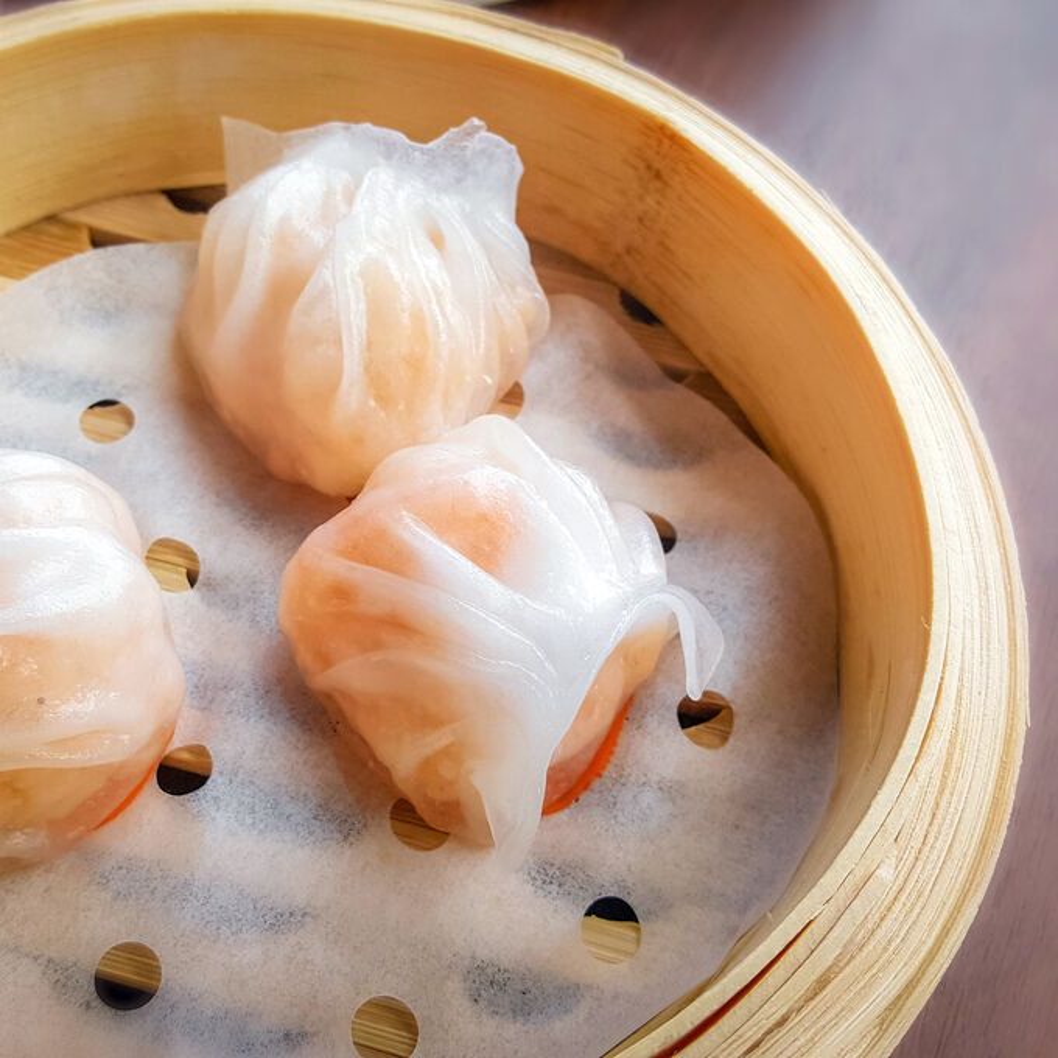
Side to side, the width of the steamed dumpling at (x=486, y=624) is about 2 inches.
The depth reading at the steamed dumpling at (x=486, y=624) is 9 inches.
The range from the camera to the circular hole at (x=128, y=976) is 9 inches.
